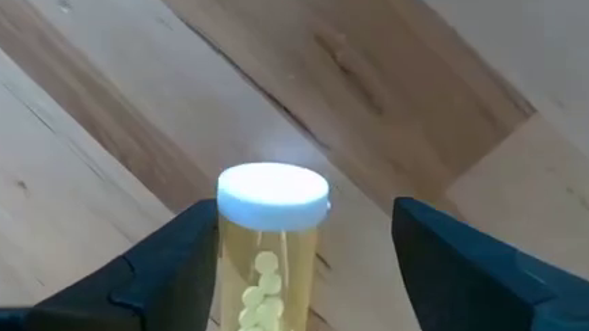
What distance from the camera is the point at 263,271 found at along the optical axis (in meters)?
0.114

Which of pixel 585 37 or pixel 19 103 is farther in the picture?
pixel 19 103

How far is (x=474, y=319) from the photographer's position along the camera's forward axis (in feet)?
0.248

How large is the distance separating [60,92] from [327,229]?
0.086 meters

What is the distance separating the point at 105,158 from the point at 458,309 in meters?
0.100

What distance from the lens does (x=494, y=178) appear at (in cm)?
11.2

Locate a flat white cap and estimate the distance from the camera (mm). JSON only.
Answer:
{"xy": [273, 194], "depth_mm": 104}

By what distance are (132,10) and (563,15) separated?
105mm

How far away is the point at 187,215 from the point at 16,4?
0.082 meters

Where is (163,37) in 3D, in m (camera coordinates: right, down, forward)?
(-0.035, -0.034, 0.113)

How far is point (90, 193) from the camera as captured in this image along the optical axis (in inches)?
5.12

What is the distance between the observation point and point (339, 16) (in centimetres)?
10.6

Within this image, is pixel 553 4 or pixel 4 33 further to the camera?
pixel 4 33

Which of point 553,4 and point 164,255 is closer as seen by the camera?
point 164,255

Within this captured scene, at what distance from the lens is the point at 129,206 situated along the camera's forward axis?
129 mm

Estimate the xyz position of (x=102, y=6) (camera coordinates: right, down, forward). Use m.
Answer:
(-0.052, -0.043, 0.113)

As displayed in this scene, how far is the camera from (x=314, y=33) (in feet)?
0.355

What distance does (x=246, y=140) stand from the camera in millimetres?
118
